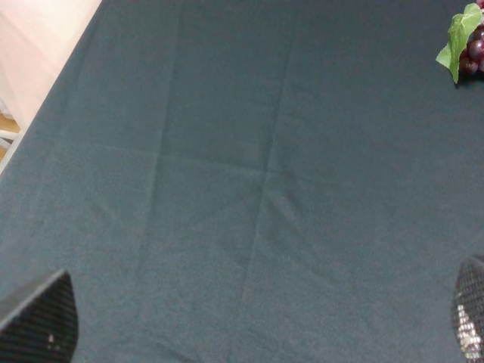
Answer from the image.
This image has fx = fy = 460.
The side-to-side move that centers the gripper on the green leaf at <464, 24> is 21.6 centimeters right.
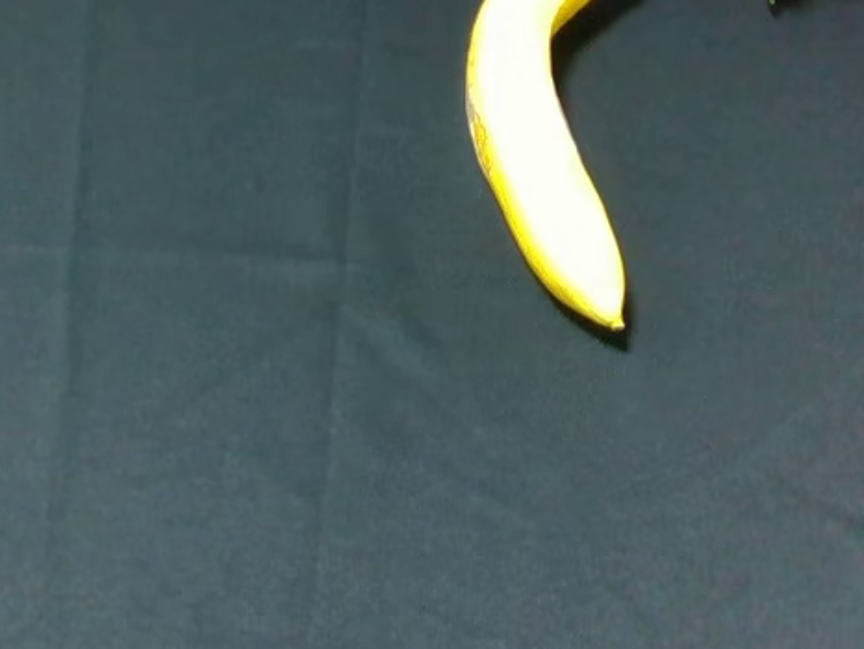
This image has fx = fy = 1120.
The side-to-side move that centers the gripper on the banana is 5.4 centimeters right.
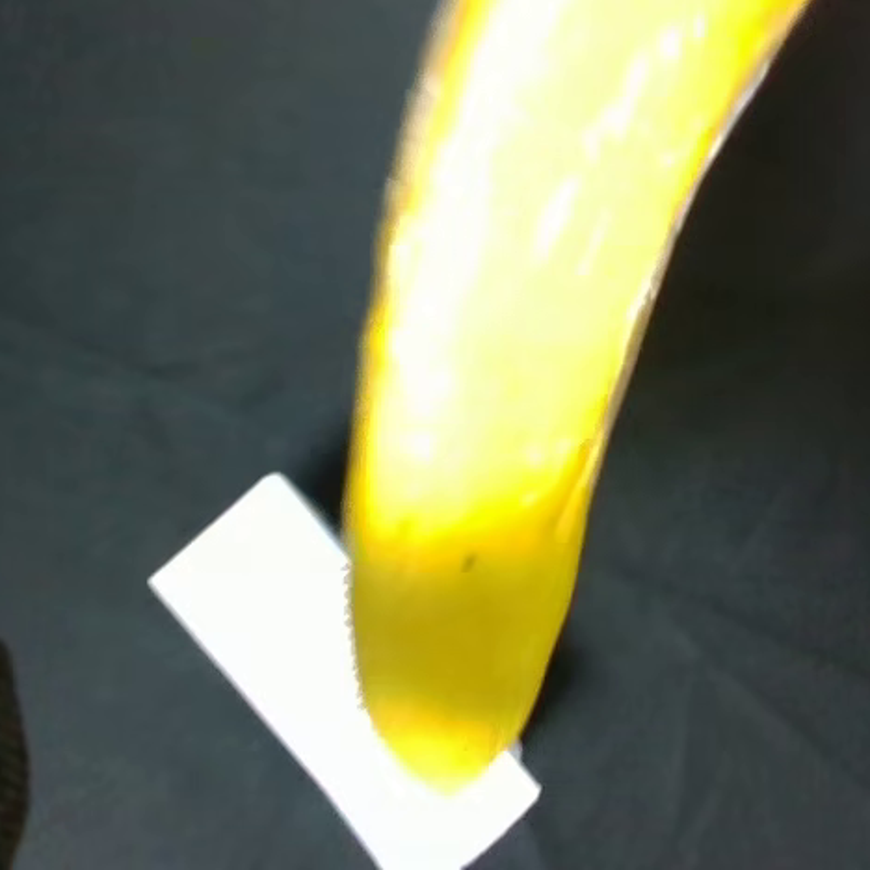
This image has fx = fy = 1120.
The side-to-side move that centers the gripper on the banana is 0.1 centimeters left.
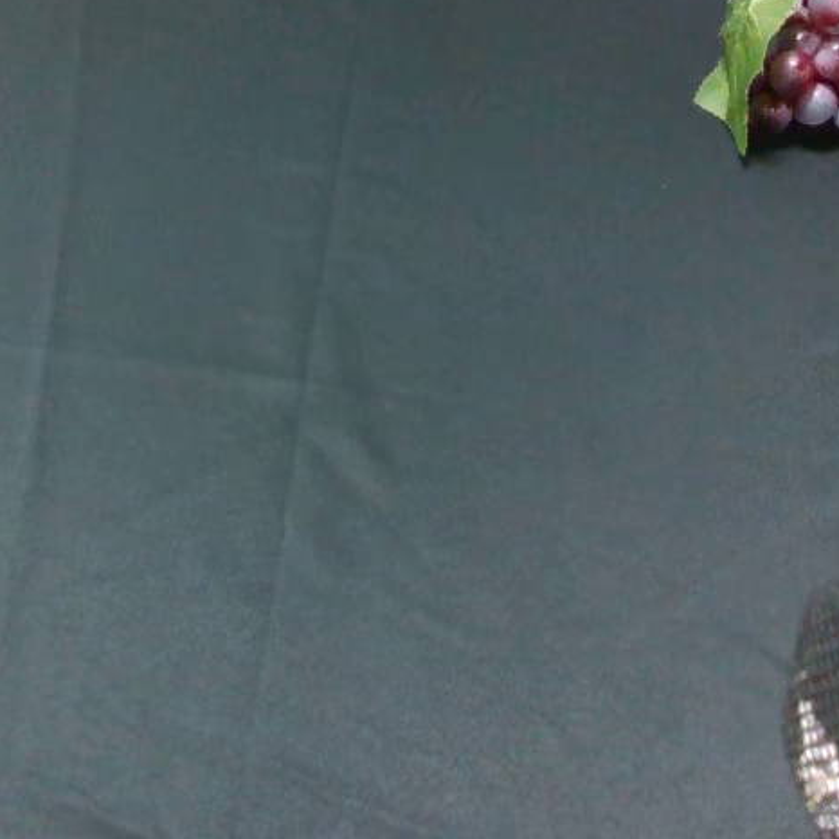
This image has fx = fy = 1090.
The side-to-side move that centers the gripper on the green leaf at <758, 11> is 19.5 centimeters right.
